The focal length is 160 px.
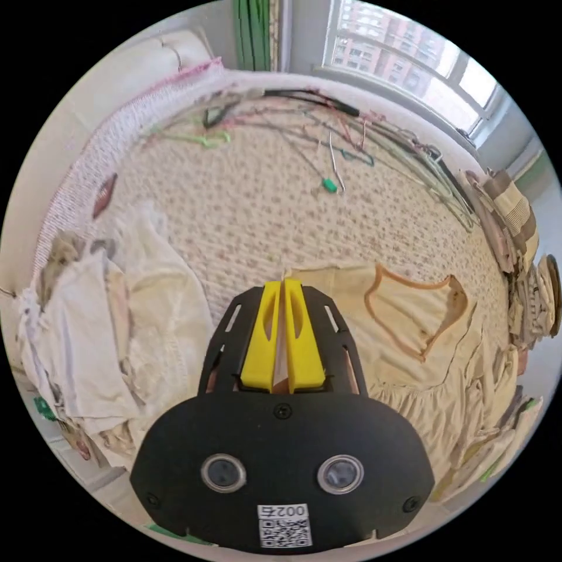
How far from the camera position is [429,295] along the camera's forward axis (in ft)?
0.95

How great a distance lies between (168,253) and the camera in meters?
0.27

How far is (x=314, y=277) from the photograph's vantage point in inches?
12.07

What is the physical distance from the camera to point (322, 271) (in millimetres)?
310

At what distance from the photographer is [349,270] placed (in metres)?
0.31
